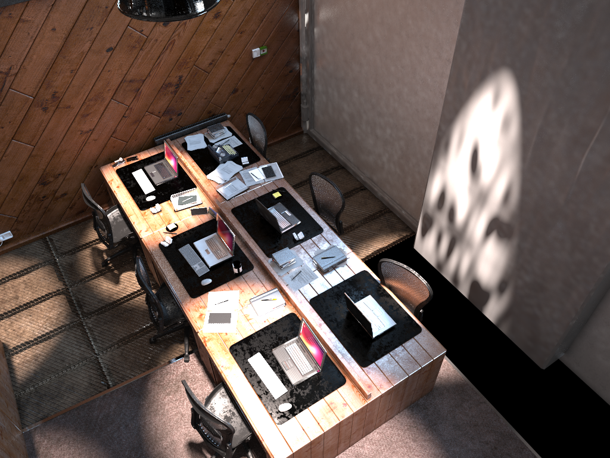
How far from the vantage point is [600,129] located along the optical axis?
3.58 meters

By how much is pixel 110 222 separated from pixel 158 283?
0.92 meters

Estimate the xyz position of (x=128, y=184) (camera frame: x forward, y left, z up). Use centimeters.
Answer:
(610, 203, 51)

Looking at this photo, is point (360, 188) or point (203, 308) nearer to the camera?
point (203, 308)

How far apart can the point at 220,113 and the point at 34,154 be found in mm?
2283

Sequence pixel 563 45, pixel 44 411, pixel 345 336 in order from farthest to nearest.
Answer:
pixel 44 411 > pixel 345 336 > pixel 563 45

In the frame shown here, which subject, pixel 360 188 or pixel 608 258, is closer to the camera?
pixel 608 258

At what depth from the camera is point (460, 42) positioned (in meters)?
4.31

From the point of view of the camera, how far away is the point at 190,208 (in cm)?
583

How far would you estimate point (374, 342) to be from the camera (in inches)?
183

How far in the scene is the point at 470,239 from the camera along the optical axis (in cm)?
525

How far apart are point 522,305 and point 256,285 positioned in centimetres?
253

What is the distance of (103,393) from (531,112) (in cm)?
456

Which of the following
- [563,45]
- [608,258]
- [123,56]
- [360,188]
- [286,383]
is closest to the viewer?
[563,45]

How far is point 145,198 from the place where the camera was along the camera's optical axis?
5.93 metres

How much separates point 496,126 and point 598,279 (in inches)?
56.9

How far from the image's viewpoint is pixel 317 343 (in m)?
4.37

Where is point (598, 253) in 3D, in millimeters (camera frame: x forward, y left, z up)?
(4004, -2228, -187)

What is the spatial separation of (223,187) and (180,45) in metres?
1.71

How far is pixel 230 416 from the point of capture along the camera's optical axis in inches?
177

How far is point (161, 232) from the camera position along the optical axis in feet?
18.3

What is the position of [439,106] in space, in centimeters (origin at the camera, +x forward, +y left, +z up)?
(532, -136, 123)

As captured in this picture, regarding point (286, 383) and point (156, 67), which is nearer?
point (286, 383)
